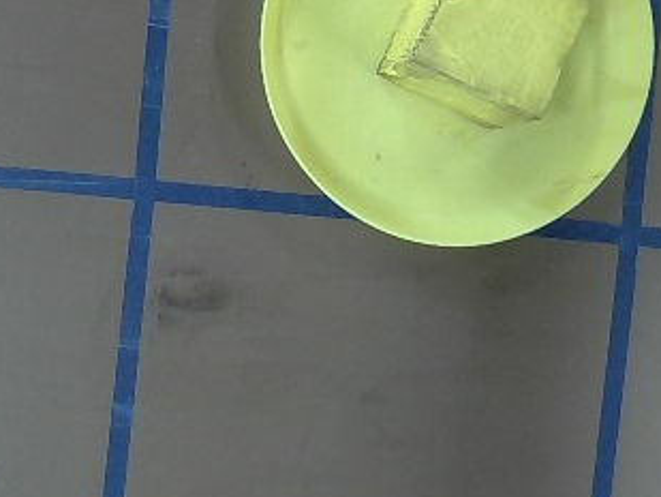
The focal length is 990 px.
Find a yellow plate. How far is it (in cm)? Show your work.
Position in the image: (437, 178)
Edges: (262, 43), (651, 43)
Span in pixels = 651 − 262 = 389 px
Real span ≈ 18.2 cm
Depth = focal length × real span ÷ span in pixels = 990 × 18.2 ÷ 389 = 46.3 cm
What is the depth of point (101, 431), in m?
0.466
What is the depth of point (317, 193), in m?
0.469
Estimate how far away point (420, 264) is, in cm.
47.4
